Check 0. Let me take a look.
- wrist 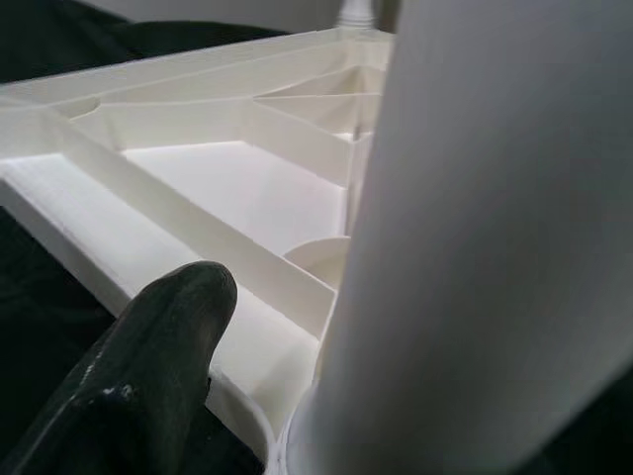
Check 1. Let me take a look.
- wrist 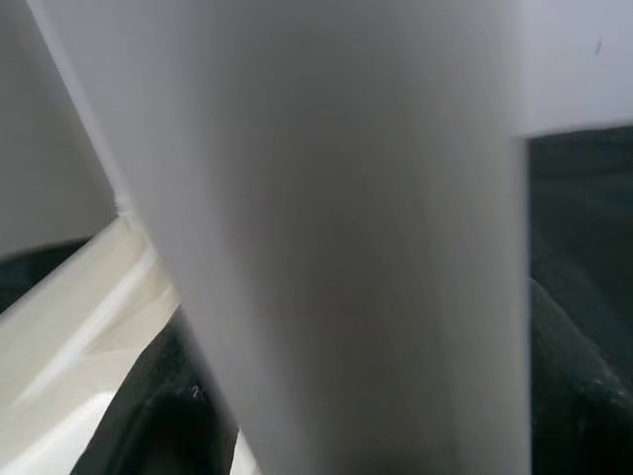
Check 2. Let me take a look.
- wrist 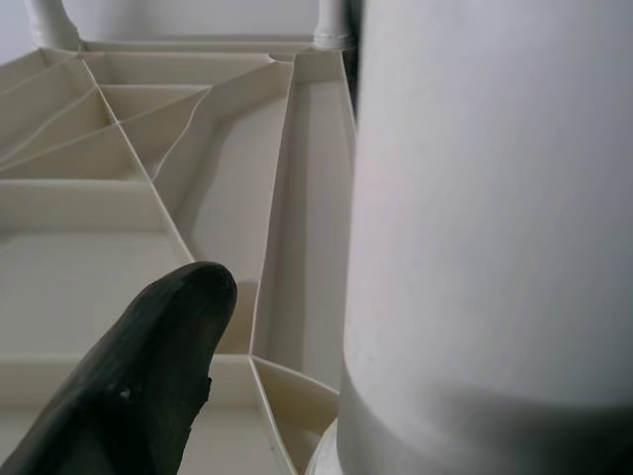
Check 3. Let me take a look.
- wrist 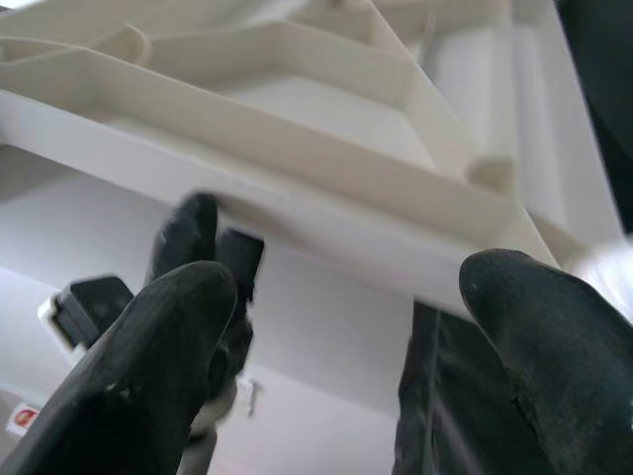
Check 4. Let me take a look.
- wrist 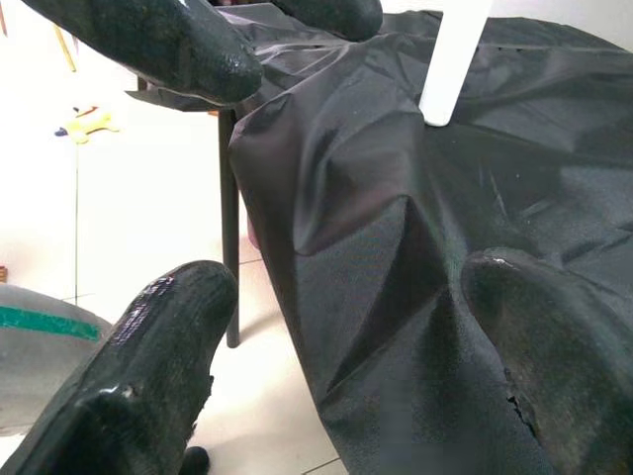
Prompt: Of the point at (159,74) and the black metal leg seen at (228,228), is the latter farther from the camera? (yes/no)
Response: Yes

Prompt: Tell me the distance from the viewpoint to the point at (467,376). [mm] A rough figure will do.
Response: About 108 mm

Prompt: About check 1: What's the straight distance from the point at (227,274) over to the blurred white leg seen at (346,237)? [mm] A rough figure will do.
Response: About 21 mm

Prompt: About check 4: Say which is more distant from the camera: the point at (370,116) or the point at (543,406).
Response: The point at (370,116)

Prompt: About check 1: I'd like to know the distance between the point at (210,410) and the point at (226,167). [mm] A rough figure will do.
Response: About 41 mm

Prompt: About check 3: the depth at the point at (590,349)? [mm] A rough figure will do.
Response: About 62 mm

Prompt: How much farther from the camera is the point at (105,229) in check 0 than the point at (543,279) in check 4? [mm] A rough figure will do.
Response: 98 mm

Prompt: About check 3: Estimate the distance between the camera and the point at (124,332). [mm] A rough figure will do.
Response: About 65 mm

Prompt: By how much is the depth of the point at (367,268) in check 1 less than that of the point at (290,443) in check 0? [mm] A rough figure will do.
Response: 39 mm

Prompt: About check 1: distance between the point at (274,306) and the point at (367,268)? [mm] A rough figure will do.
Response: About 15 mm

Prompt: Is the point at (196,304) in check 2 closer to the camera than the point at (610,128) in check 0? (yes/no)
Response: No

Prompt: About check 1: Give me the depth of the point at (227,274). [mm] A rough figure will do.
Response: About 61 mm

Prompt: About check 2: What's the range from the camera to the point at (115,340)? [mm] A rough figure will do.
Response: About 64 mm

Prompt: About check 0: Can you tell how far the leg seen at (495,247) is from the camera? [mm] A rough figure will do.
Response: About 56 mm

